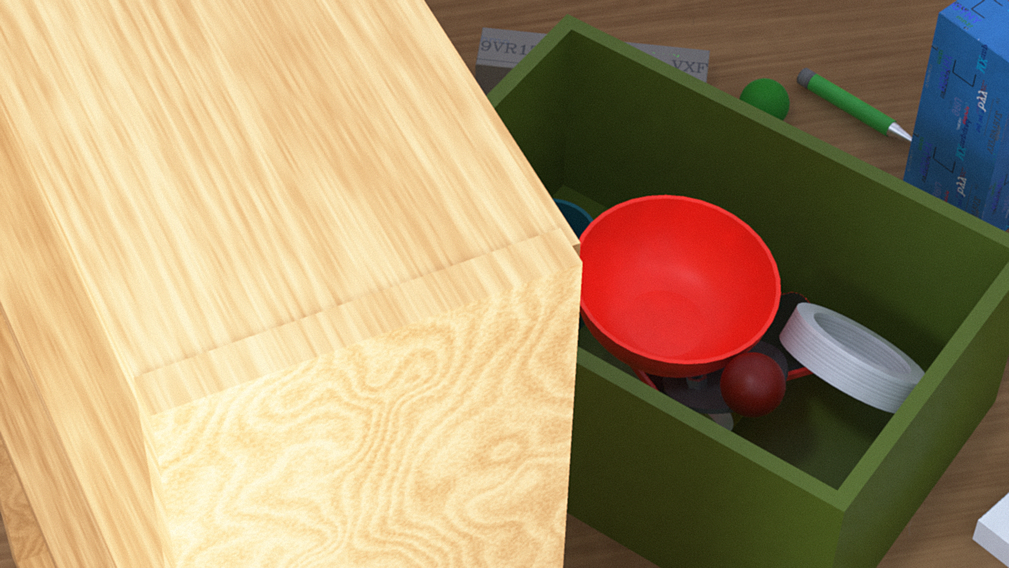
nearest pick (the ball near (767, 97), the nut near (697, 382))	the nut
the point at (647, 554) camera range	1.64 meters
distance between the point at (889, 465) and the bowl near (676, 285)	0.23 meters
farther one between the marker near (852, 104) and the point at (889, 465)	the marker near (852, 104)
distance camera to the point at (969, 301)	1.67 meters
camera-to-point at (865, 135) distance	1.90 meters
